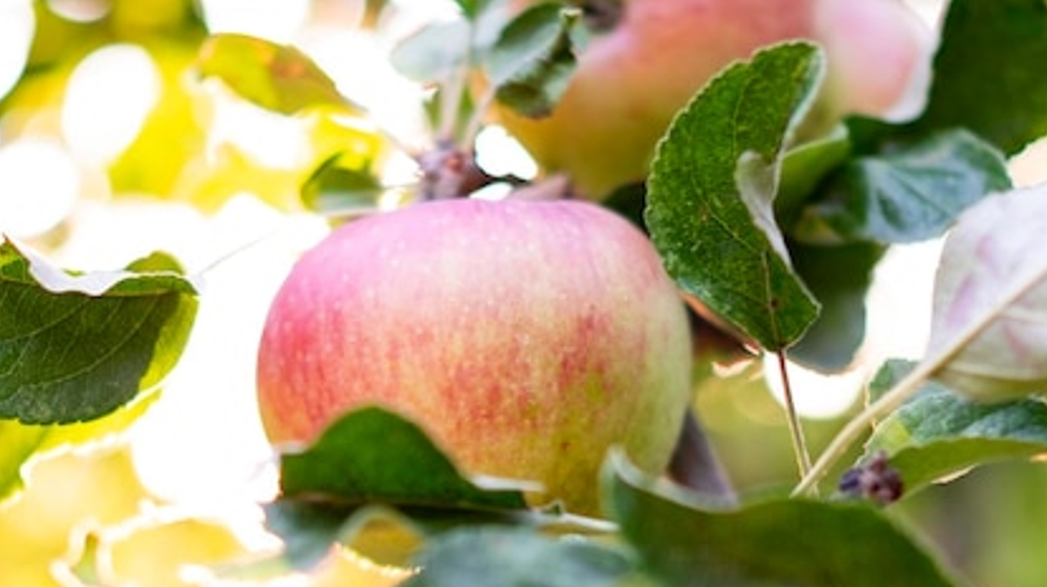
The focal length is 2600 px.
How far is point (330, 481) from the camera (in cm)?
38.6
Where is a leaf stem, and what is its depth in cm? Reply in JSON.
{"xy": [886, 406], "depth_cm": 42.6}
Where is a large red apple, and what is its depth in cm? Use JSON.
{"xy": [486, 340], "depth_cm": 44.5}
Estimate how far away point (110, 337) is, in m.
0.451
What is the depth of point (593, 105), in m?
0.545
